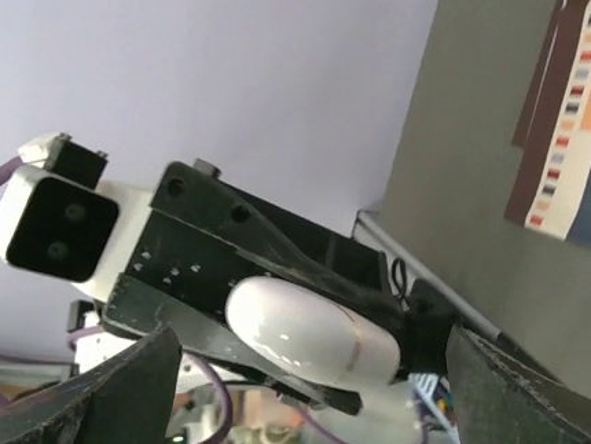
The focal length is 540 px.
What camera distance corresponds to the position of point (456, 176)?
596 mm

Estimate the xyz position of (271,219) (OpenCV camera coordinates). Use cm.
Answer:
(-1.0, -0.1, 23.3)

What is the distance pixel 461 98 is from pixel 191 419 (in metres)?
1.191

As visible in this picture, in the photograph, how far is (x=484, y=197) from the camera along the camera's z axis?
21.41 inches

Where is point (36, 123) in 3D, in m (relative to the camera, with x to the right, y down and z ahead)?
(-0.304, -0.115, 0.659)

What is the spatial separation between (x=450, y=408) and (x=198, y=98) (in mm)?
475

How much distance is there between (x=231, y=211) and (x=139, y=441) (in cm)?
11.6

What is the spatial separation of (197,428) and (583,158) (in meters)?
1.281

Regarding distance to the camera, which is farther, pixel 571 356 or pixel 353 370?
pixel 571 356

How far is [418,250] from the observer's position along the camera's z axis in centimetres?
65.1

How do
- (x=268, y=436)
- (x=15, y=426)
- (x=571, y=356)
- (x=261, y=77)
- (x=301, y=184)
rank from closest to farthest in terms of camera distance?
(x=15, y=426)
(x=571, y=356)
(x=261, y=77)
(x=301, y=184)
(x=268, y=436)

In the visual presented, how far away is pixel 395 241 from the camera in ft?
2.324

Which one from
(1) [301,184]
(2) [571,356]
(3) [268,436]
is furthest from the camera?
(3) [268,436]

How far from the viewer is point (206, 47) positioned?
0.679 m

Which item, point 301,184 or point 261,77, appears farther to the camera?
point 301,184

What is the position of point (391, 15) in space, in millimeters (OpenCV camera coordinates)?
(125, -268, 717)

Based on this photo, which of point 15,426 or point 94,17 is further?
point 94,17

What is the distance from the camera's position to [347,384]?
0.153m

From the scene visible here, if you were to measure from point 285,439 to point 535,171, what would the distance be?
0.628m

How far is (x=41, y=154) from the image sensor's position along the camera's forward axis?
24.2 cm

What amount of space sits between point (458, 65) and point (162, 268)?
497 millimetres

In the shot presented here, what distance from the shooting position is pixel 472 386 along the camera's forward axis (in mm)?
120

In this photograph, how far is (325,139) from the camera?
754mm
